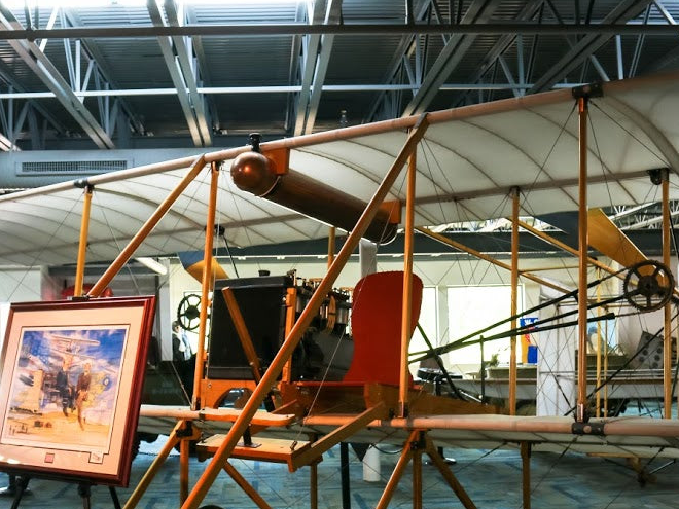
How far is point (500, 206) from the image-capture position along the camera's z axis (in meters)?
6.06

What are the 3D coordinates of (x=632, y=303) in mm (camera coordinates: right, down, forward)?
(1527, 263, 4187)

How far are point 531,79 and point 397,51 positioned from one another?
7.42 ft

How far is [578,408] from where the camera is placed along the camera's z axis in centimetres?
369

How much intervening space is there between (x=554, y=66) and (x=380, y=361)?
530cm

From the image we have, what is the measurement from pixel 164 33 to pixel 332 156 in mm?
2206

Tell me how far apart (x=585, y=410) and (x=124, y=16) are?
6.58m

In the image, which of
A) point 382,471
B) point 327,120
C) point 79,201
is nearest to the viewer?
point 79,201

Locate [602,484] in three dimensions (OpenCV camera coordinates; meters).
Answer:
(3.22, 2.84, 9.69)

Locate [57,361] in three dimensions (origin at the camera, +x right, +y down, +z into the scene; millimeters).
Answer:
(-1228, 464, 3255)

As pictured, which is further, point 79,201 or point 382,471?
point 382,471

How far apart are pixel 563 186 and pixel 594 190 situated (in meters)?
0.27

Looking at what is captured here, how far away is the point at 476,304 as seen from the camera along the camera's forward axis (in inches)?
780

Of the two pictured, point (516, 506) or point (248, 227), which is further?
point (516, 506)

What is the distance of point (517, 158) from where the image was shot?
5037 mm

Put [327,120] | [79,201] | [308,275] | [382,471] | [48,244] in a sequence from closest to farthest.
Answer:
[79,201]
[48,244]
[382,471]
[327,120]
[308,275]

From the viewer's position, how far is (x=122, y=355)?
10.1 ft

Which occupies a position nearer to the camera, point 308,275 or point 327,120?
point 327,120

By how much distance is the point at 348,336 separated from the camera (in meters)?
5.65

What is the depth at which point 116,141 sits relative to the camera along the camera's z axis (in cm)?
1135

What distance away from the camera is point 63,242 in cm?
752

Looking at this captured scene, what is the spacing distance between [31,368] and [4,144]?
26.3ft

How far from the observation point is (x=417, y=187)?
5.73m
